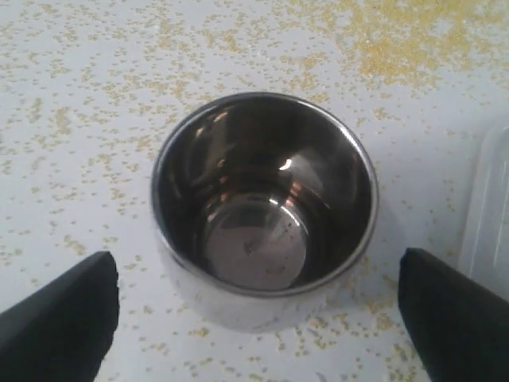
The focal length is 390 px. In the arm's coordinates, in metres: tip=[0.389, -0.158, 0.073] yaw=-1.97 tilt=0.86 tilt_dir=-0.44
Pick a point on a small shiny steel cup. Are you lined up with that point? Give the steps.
Small shiny steel cup: at (266, 189)
Going straight down, the gripper lands at: (249, 312)
Offset right in the picture ≈ 0.007 m
Offset up in the picture ≈ 0.051 m
Picture right, in the arm's axes = (cos(yaw), sin(yaw)) = (cos(-1.97), sin(-1.97)) = (-0.389, -0.921)
Picture up, in the arm's axes = (-sin(yaw), cos(yaw)) = (0.921, -0.389)
Move = offset right × picture right + offset up × picture up = 0.007 × (-0.389, -0.921) + 0.051 × (0.921, -0.389) = (0.044, -0.026) m
New position = tip + move = (0.389, -0.158) + (0.044, -0.026) = (0.433, -0.184) m
Distance to move = √(0.044² + (-0.026)²) = 0.051 m
Lined up (within 0.02 m)? 0.051 ≥ 0.02, so no
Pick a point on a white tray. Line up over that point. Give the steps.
White tray: at (485, 247)
Going straight down, the gripper lands at: (249, 312)
Offset right in the picture ≈ 0.108 m
Offset up in the picture ≈ 0.028 m
Picture right, in the arm's axes = (cos(yaw), sin(yaw)) = (cos(-1.97), sin(-1.97)) = (-0.389, -0.921)
Picture up, in the arm's axes = (-sin(yaw), cos(yaw)) = (0.921, -0.389)
Move = offset right × picture right + offset up × picture up = 0.108 × (-0.389, -0.921) + 0.028 × (0.921, -0.389) = (-0.016, -0.110) m
New position = tip + move = (0.389, -0.158) + (-0.016, -0.110) = (0.373, -0.268) m
Distance to move = √((-0.016)² + (-0.110)²) = 0.111 m
Lined up to begin with (within 0.02 m)? 0.111 ≥ 0.02, so no
